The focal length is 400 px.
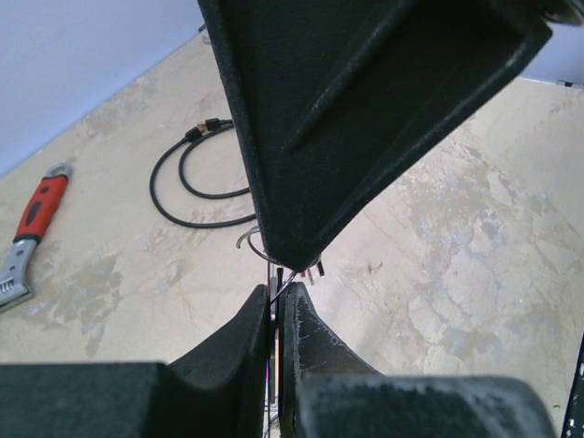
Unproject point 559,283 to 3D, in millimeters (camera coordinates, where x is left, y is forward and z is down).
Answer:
(-237, 346, 57)

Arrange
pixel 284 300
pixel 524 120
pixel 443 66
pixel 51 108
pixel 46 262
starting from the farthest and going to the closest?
1. pixel 51 108
2. pixel 524 120
3. pixel 46 262
4. pixel 284 300
5. pixel 443 66

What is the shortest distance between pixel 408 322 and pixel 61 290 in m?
0.354

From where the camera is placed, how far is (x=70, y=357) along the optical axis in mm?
375

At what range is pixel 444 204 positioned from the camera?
423 millimetres

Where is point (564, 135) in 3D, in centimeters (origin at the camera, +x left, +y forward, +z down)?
(-32.2, 46.1, -9.9)

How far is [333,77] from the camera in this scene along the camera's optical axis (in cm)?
8.2

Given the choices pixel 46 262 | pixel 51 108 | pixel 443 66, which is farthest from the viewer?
pixel 51 108

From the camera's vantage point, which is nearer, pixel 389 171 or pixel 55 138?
pixel 389 171

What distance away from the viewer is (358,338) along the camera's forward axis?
13.56 inches

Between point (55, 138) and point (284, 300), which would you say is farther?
point (55, 138)

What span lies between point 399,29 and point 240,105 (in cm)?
3.6

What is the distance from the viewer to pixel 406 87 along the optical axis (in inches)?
3.27

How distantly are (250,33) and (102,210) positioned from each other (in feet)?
1.554

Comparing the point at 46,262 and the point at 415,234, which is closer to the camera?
the point at 415,234

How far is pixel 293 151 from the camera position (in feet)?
0.310

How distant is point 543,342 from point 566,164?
0.221 meters

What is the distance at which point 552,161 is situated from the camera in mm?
439

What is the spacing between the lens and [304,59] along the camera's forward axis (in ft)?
0.272

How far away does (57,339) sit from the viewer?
15.34 inches

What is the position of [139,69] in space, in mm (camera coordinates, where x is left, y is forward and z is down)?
(277, 740, -272)

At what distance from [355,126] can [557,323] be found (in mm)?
331

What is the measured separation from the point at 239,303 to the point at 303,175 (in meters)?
0.306
